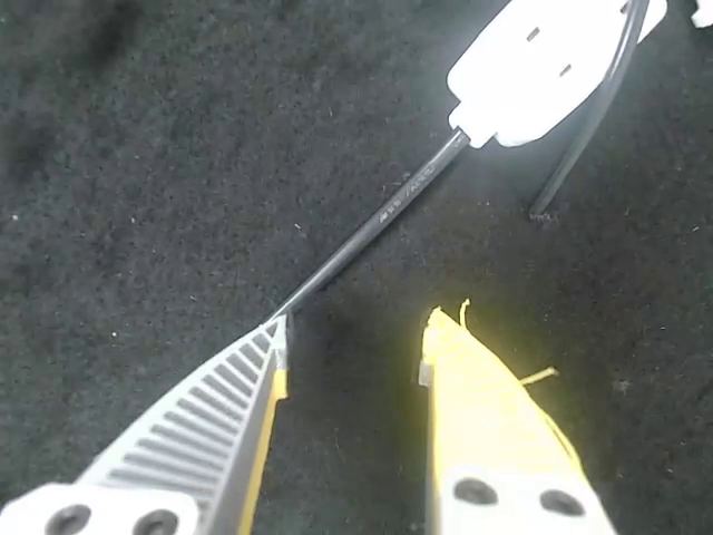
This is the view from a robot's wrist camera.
[INFO] the surface at <91, 145>–the surface at <533, 459> distance (centimetres): 12.3
[INFO] front-most of the surface at <662, 424>, the surface at <294, 65>: surface at <294, 65>
[INFO] closest between the surface at <91, 145> and the surface at <533, 459>: surface at <533, 459>
[INFO] depth reading for the surface at <540, 39> (centimetres): 11.9
[INFO] line length the surface at <540, 39> to the surface at <142, 212> (centimetres): 10.7
[INFO] direct distance the surface at <99, 106>–the surface at <662, 424> (centimetres): 18.5
